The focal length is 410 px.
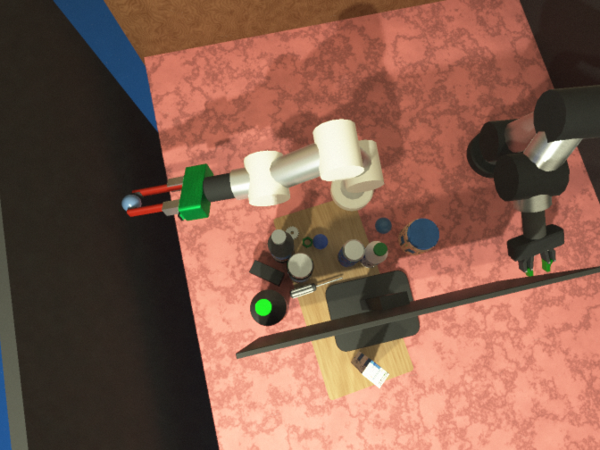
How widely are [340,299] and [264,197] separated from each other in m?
0.363

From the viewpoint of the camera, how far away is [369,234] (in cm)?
109.4

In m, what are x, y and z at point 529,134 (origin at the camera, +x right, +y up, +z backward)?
(0.506, 0.199, -0.881)

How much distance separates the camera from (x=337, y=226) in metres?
1.097

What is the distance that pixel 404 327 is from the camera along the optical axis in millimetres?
1033

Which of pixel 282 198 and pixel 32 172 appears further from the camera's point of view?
pixel 282 198

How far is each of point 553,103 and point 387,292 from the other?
56.3cm

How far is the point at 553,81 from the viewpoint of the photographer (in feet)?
3.874

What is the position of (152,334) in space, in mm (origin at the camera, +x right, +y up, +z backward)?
(-377, -282, -1079)

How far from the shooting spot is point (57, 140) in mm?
832

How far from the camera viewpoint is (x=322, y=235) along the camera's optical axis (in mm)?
1059

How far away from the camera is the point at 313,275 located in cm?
107.0

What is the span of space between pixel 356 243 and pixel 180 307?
0.727 meters

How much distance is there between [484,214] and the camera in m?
1.105

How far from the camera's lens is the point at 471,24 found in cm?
122.5

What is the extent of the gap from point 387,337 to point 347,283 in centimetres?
16.7

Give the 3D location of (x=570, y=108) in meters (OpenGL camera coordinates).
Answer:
(0.499, 0.214, -0.730)

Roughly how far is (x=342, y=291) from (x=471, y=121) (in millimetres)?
616

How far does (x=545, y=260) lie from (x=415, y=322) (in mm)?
343
